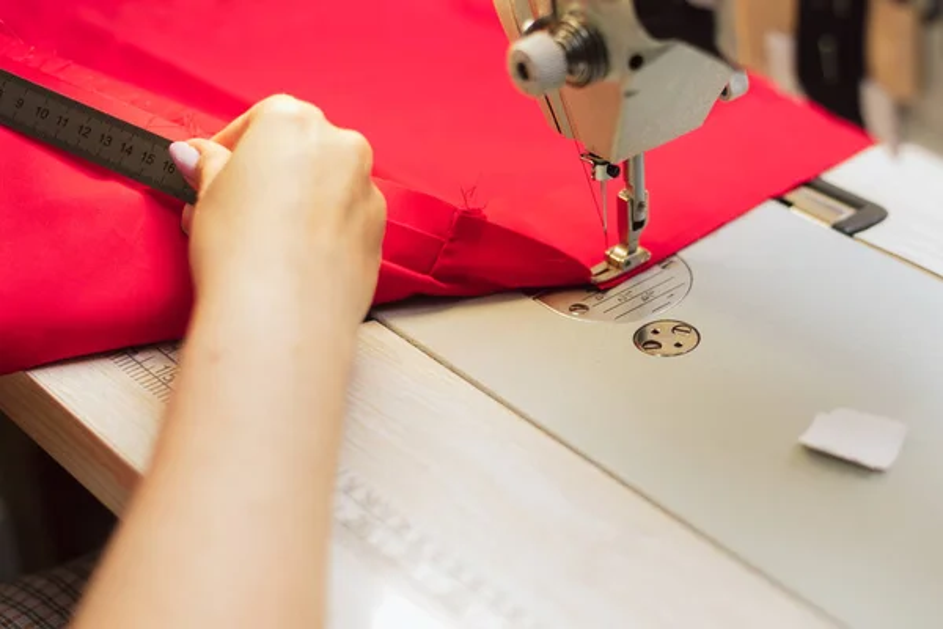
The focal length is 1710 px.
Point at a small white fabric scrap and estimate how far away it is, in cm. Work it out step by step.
Pixel: (857, 437)
Opposite edges: (805, 431), (902, 445)
Apparent size = √((902 - 805)² + (445 - 431)²) = 98 px
True size ≈ 3.9 cm
Depth = focal length × true size / apparent size = 1710 × 3.9 / 98 = 68.1 cm
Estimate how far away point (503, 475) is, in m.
0.665
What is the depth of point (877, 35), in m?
0.574
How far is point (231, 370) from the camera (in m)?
0.615
